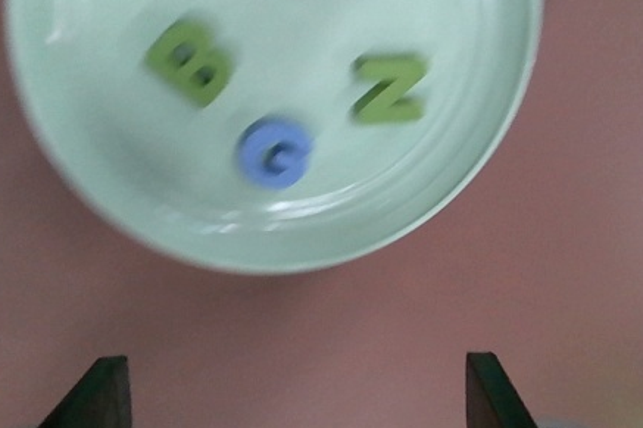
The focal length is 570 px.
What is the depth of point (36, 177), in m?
0.233
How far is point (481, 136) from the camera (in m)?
0.253
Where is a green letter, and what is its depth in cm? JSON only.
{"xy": [183, 58], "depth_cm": 22.4}
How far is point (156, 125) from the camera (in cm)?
23.2
